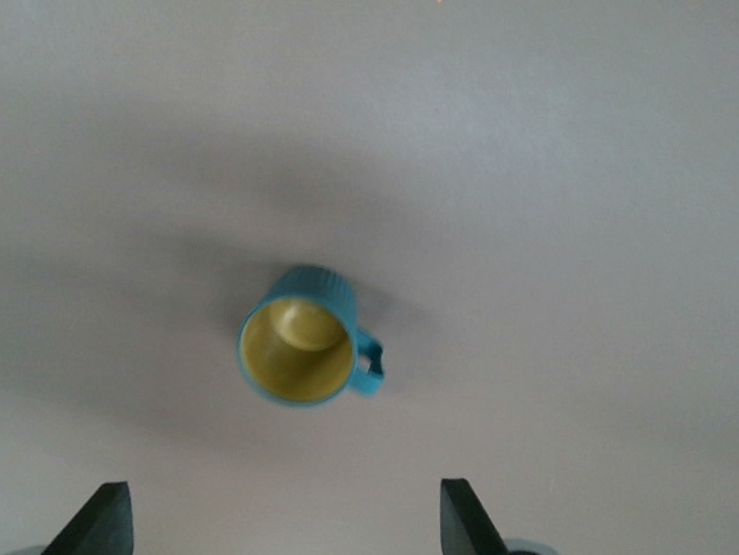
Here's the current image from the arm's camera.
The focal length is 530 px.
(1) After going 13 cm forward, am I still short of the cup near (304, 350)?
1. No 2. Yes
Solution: 2. Yes
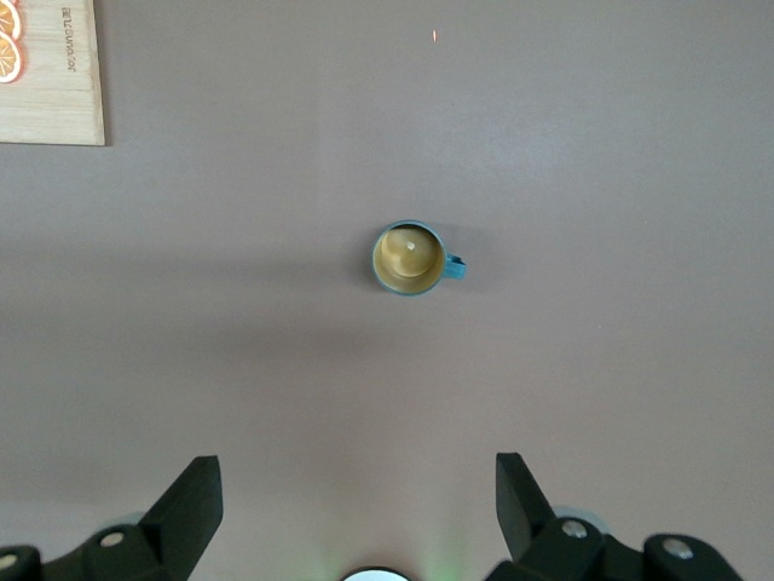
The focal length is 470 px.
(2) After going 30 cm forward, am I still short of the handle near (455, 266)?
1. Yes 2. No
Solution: 1. Yes
